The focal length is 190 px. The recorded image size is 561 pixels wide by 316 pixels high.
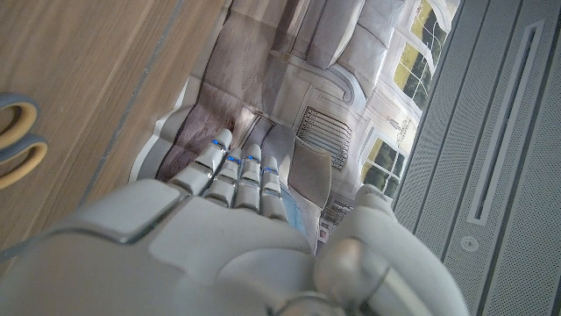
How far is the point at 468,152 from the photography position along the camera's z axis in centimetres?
122.9

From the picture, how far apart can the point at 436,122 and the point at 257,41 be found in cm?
153.0

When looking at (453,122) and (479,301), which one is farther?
(453,122)

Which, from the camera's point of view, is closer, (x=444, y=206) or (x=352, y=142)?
(x=352, y=142)

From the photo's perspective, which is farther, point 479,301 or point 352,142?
point 479,301

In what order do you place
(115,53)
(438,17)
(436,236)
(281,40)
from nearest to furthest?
1. (115,53)
2. (281,40)
3. (438,17)
4. (436,236)

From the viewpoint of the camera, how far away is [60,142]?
0.232 metres

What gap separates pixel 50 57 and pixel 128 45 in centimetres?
11.5

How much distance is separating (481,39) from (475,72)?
266mm

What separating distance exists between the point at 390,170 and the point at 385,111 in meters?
0.214

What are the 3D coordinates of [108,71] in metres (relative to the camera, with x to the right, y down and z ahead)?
(-0.225, -0.112, 0.260)

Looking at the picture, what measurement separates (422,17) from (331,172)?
666 mm

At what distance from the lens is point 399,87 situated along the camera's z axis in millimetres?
726

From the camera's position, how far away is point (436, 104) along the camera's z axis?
1525mm

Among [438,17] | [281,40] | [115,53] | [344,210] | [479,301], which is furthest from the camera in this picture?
[479,301]

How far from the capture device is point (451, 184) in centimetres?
124.0

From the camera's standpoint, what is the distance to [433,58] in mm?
781

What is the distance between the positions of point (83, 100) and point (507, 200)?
163.4 centimetres

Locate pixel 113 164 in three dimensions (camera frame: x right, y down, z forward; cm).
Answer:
(-32.4, 0.4, 38.5)

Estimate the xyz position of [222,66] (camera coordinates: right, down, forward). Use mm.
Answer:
(-177, -288, 630)

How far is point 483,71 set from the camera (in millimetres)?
1331

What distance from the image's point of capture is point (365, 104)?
681mm

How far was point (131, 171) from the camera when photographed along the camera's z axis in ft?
1.588
